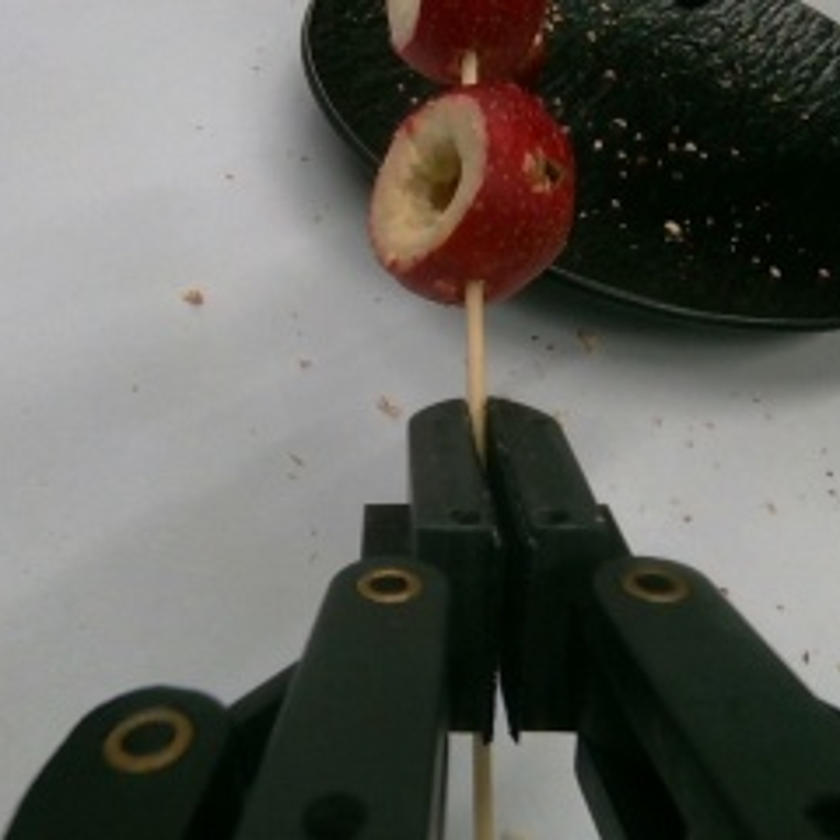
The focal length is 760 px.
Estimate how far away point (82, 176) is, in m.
0.202
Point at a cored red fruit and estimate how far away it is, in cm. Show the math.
Position in the image: (474, 190)
Edge pixels: (472, 89), (472, 278)
Size in the image = 278 − 89 = 189 px
Physical size ≈ 2.1 cm
Distance from the camera = focal length × physical size ÷ size in the image = 760 × 2.1 ÷ 189 = 8.4 cm
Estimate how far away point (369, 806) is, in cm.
4.7
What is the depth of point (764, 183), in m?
0.232
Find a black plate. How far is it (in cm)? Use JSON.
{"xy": [782, 215], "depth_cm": 22.1}
